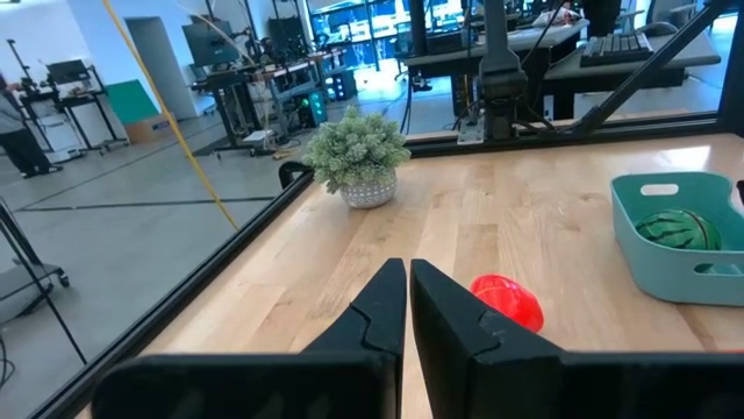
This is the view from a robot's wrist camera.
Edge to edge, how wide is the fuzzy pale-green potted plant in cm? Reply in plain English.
To fit around the fuzzy pale-green potted plant, the fingers should spread 13.0 cm.
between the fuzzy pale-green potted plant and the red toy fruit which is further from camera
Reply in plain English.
Of the fuzzy pale-green potted plant and the red toy fruit, the one with the larger depth is the fuzzy pale-green potted plant.
